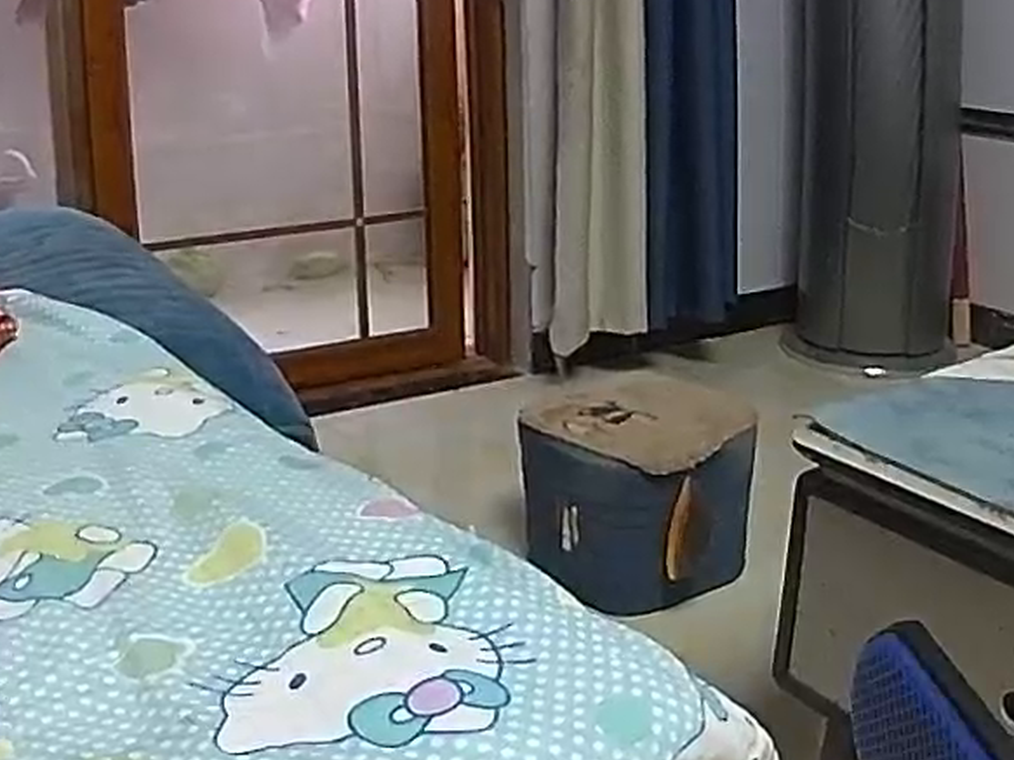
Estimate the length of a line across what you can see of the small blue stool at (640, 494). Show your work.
True size: about 30.5 cm
Edge pixels: (526, 494), (748, 494)
Apparent size = 748 - 526 = 222 px
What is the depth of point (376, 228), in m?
2.34
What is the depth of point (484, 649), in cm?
33.8
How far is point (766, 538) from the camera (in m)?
1.56
